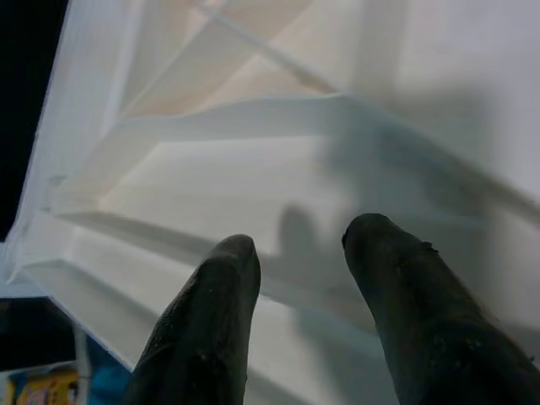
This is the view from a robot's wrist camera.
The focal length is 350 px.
Distance of the spot at (x=409, y=265) from the lens? Answer: Approximately 2.8 inches.
What is the depth value of the spot at (x=479, y=80)? Answer: 4.4 inches.
Tell me: the spot at (x=408, y=191) or the spot at (x=238, y=268), which is nearer the camera? Answer: Going with the spot at (x=238, y=268).
Does the gap between the lens and the spot at (x=220, y=221) exceed 11 inches? Answer: No.
What's the distance from my viewpoint to the spot at (x=426, y=314)? Answer: That's 2.4 inches.
